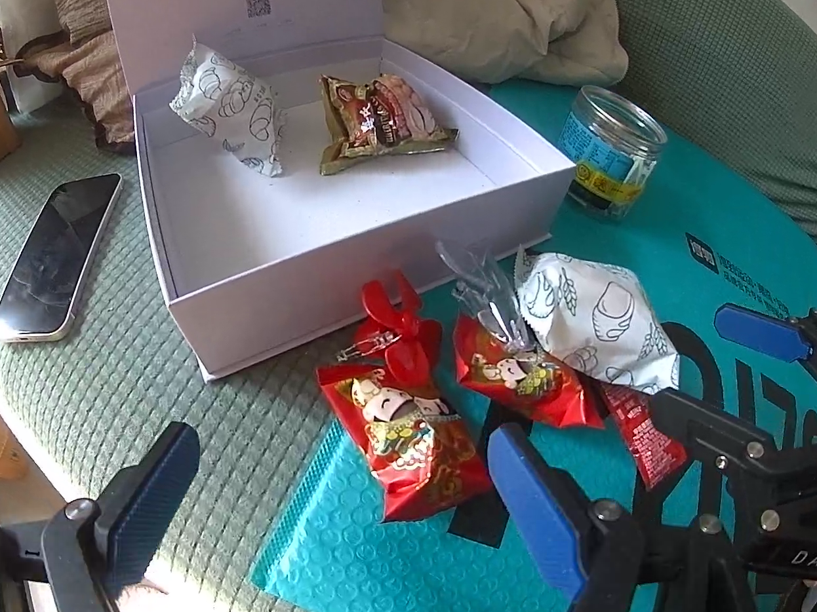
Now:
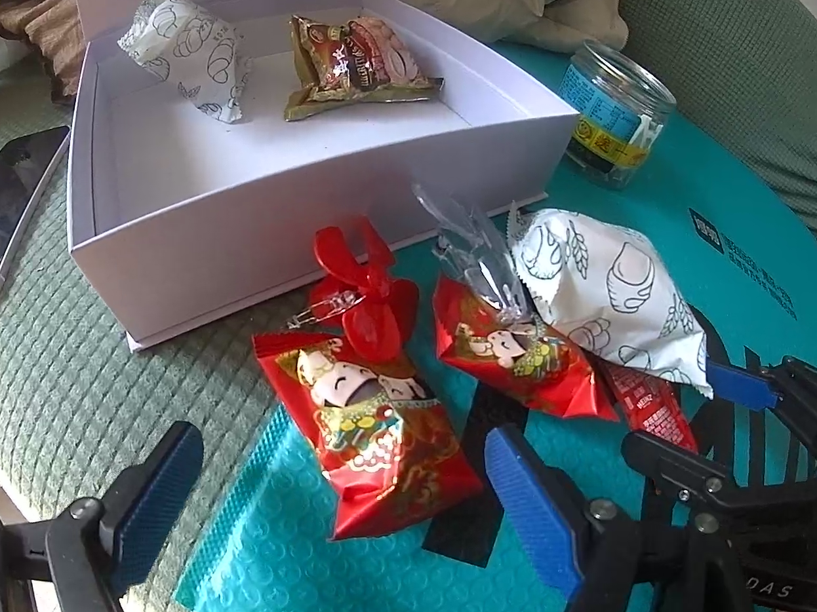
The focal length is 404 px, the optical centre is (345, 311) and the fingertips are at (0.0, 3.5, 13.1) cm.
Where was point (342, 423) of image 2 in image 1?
[387, 434]
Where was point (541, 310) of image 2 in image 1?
[541, 341]
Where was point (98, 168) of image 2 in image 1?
[163, 223]
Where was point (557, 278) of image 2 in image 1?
[550, 317]
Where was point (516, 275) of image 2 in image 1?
[519, 313]
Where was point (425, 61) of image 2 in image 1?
[441, 114]
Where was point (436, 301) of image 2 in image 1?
[456, 336]
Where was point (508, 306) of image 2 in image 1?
[513, 339]
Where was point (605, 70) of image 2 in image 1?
[601, 118]
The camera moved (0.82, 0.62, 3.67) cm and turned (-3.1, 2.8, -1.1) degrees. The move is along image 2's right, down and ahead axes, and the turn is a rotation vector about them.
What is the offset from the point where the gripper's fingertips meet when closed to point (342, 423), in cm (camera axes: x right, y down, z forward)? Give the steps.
In image 1: (387, 434)
Lens distortion: small
Without the rotation = (387, 434) rotated by (3.1, -2.8, 1.1) degrees = (365, 411)
Parallax in x = 365 − 342 = 23 px
Pixels from centre = 365 − 345 = 20 px
Depth = (focal length × move right − pixels from centre × move ahead) ÷ parallax = (404 × 0.82 − 20 × 3.67) ÷ 23 = (331.28 − 73.4) ÷ 23 = 257.88 ÷ 23 = 11.2 cm
Right of the camera = (x − centre x) × depth ÷ focal length = (342 − 345) × 11.2 ÷ 404 = -0.1 cm
Down from the camera = (y − centre y) × depth ÷ focal length = (423 − 311) × 11.2 ÷ 404 = 3.1 cm
From the fingertips = (right, down, depth) − fingertips = (-0.1, 3.1, 11.2) − (0.0, 3.5, 13.1) = (-0.1, -0.4, -1.9) cm
Between the fingers? yes
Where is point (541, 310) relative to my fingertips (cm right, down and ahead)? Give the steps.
In image 1: (541, 341)
Lens distortion: too large to triangulate
Estimated depth ≈ 13.3 cm
Right of the camera ≈ 7.1 cm
Down from the camera ≈ -0.1 cm
From the fingertips = (right, down, depth) − fingertips = (7.1, -0.1, 13.3) − (0.0, 3.5, 13.1) = (7.1, -3.6, 0.2) cm
Between the fingers? no
